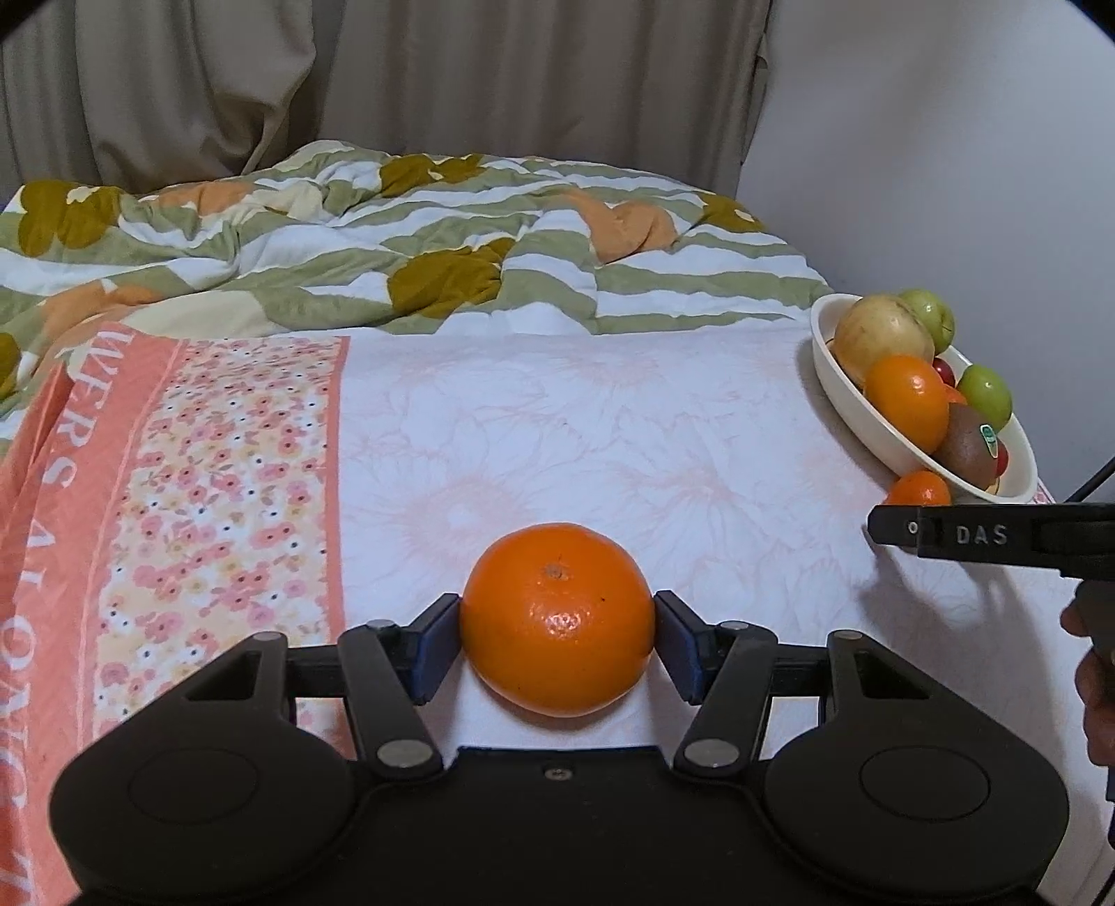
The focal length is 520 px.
Operator: Would a rightward swipe starting at the smaller round orange at pixel 919,488, as seen by the camera, head toward the larger round orange at pixel 555,608?
Robot: No.
Operator: To stretch a string straight from the camera to one object, which needs the longer string, the smaller round orange at pixel 919,488 or the larger round orange at pixel 555,608?
Robot: The smaller round orange.
Operator: Is it wrong to say that the smaller round orange at pixel 919,488 sits right of the larger round orange at pixel 555,608 from the camera's point of view?
Robot: No.
Operator: In a camera coordinate system whose z axis points into the scene, would the larger round orange at pixel 555,608 sit at a lower z than the smaller round orange at pixel 919,488?
Robot: Yes.
